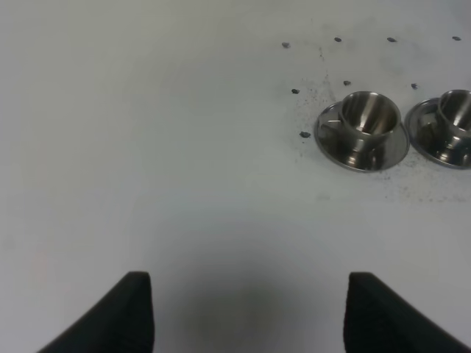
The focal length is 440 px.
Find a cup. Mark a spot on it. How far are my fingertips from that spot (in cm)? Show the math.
Where the fingertips would meet: at (251, 287), depth ≈ 12.4 cm
Cup: at (369, 115), depth ≈ 45.0 cm
Ahead = object depth - fingertip depth = 45.0 - 12.4 = 32.6 cm
Right of the fingertips ≈ 12.7 cm
Down from the fingertips ≈ -9.4 cm
Distance = √(ahead² + right² + down²) = √(32.6² + 12.7² + (-9.4)²) = 36.2 cm
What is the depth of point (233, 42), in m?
0.548
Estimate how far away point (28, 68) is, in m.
0.500
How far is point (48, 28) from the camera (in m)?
0.545
